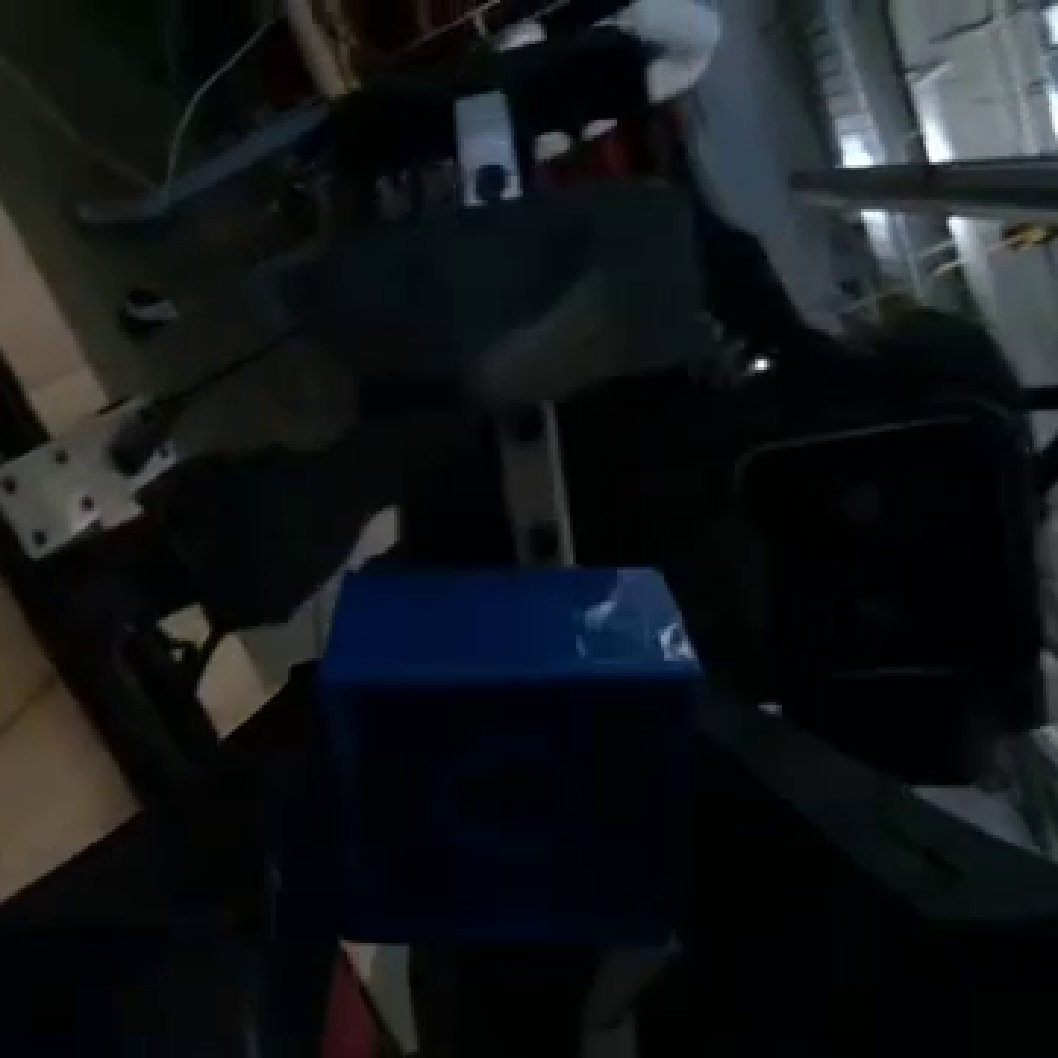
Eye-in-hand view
- How far back from the lens is the blue block?
- 8.3 cm.
- Width of the blue block please.
- 3.2 cm.
